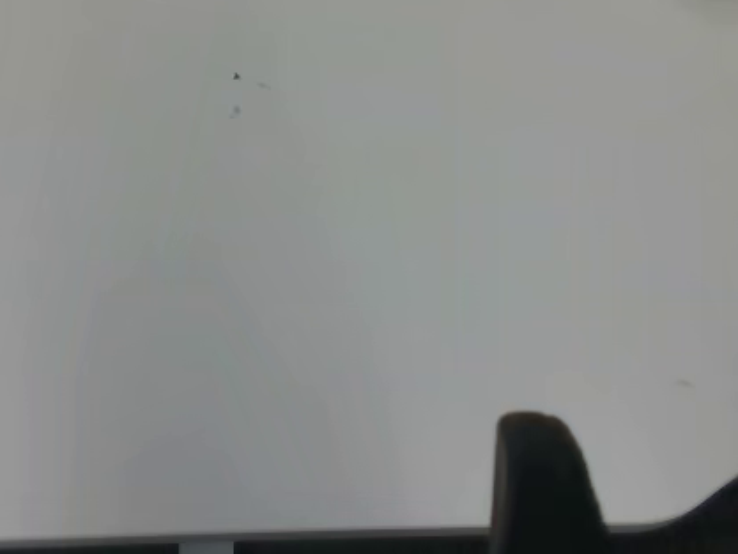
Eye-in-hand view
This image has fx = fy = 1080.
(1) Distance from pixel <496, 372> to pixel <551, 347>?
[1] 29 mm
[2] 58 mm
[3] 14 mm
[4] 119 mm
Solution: 1
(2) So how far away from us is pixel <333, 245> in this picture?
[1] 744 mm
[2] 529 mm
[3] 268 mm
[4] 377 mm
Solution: 2
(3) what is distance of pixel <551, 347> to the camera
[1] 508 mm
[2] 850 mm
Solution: 1
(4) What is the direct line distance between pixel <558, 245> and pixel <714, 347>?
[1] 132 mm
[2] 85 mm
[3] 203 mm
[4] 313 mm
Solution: 2
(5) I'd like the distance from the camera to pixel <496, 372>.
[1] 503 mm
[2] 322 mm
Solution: 1
